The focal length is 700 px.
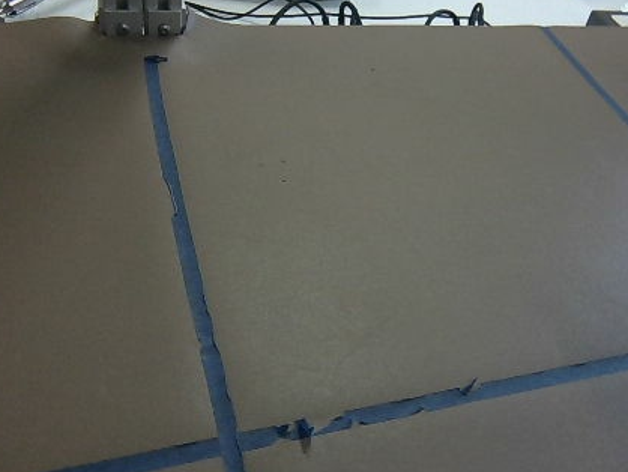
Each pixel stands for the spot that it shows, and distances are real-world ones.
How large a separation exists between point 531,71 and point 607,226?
211 mm

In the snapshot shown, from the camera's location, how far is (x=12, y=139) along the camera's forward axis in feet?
1.587

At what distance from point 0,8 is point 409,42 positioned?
0.431 m

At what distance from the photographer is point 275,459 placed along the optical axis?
0.339 meters

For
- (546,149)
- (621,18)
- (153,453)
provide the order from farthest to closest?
(621,18)
(546,149)
(153,453)

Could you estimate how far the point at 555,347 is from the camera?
16.01 inches

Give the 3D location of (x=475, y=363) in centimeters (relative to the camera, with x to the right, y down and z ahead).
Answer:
(9.2, 7.2, 39.2)

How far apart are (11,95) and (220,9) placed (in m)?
0.390

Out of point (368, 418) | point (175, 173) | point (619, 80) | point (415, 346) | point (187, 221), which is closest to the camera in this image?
point (368, 418)

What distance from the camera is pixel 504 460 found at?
1.149 ft

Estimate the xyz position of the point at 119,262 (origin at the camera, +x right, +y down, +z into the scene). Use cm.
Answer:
(-11.3, 1.5, 41.7)

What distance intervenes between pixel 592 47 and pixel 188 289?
0.514 m

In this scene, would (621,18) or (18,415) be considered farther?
(621,18)

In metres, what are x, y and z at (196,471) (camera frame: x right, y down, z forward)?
(-0.054, 0.109, 0.331)

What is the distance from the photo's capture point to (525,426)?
1.202 ft

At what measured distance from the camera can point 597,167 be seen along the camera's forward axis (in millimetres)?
545

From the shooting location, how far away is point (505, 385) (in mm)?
383

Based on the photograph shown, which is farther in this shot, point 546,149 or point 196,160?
point 546,149

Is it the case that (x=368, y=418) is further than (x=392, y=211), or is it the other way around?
(x=392, y=211)

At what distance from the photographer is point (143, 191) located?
1.518 feet

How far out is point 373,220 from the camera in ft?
1.537

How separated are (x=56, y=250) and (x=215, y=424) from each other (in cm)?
14.9

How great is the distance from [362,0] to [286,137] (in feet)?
1.614
